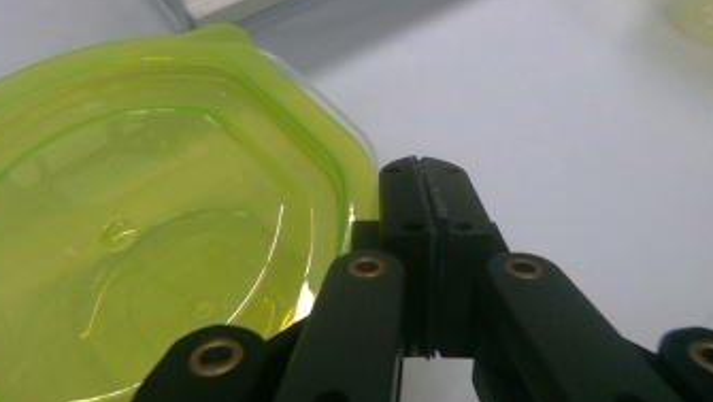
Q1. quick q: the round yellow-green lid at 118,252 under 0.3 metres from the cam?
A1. Yes.

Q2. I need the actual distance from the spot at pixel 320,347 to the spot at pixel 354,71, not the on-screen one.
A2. About 155 millimetres apart.

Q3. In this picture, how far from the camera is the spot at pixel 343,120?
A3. The camera is 178 millimetres from the spot at pixel 343,120.

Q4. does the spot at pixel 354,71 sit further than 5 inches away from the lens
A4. Yes.

